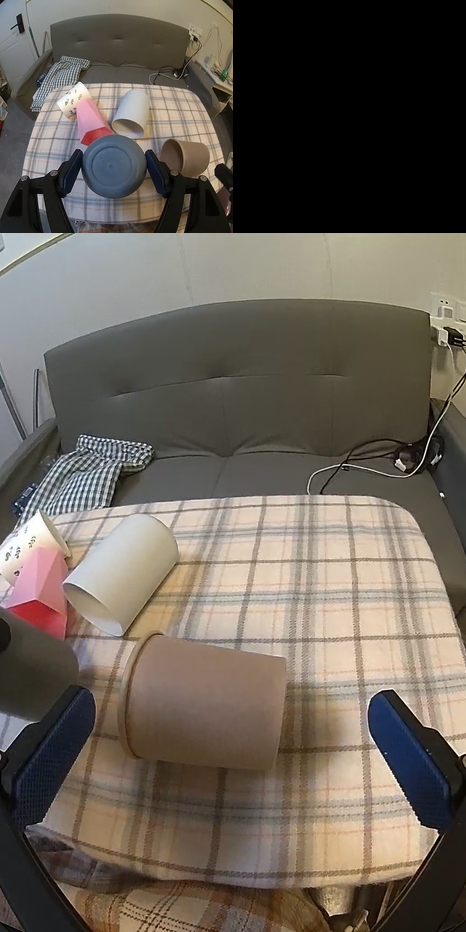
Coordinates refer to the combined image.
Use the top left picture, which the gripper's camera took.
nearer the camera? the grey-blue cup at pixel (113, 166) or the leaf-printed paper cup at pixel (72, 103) The grey-blue cup
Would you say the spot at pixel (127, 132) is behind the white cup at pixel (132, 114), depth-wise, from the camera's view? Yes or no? Yes
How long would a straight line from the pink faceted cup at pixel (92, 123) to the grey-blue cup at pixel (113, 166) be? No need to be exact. 5 in
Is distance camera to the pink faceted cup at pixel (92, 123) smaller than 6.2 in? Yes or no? No
